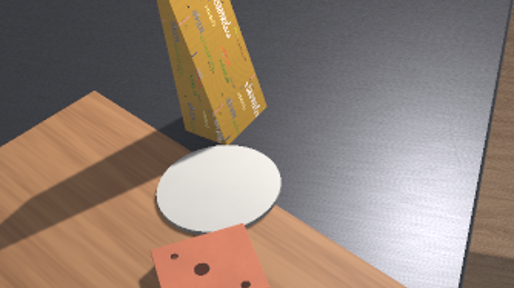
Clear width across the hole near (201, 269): 0.5 inches
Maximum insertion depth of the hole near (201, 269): 0.4 inches
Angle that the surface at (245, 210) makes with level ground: 0°
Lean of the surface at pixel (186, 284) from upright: 90°
